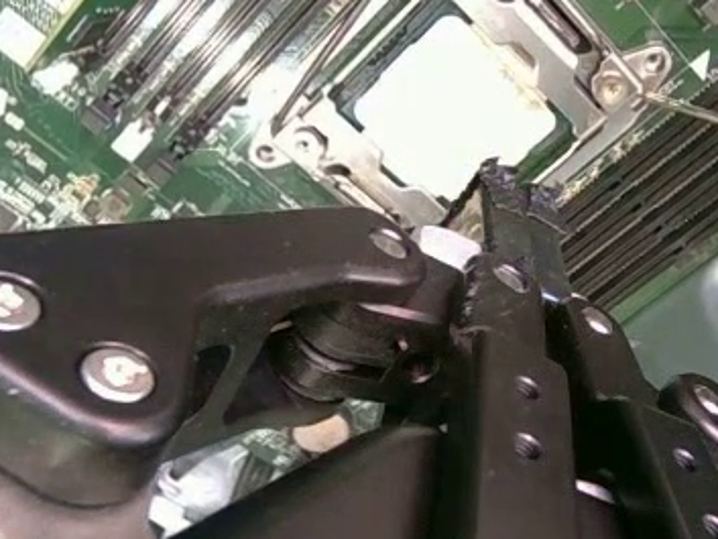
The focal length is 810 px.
depth of pixel [173, 407]
Answer in a sentence.
=> As far as I can tell, pixel [173, 407] is 73 mm from the camera.
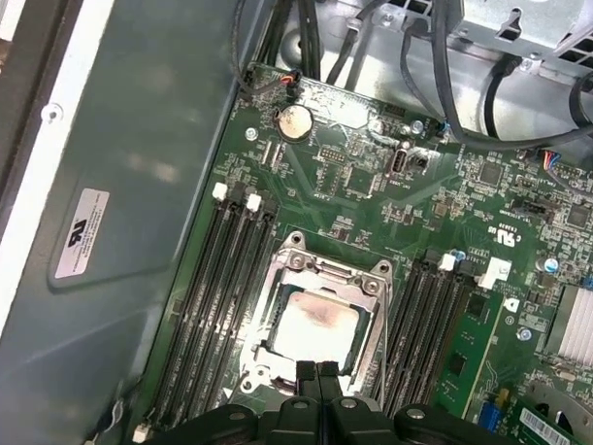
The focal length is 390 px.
depth of the cpu at [315, 327]
Answer in a sentence.
=> As far as I can tell, the cpu at [315, 327] is 223 mm from the camera.
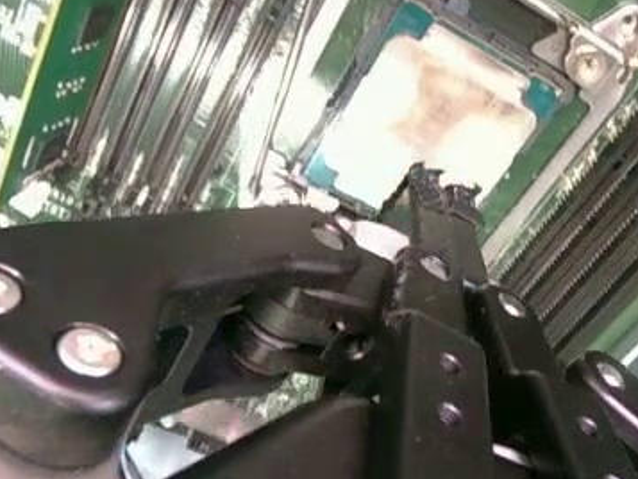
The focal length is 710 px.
depth of the cpu at [440, 104]
Answer in a sentence.
=> As far as I can tell, the cpu at [440, 104] is 171 mm from the camera.
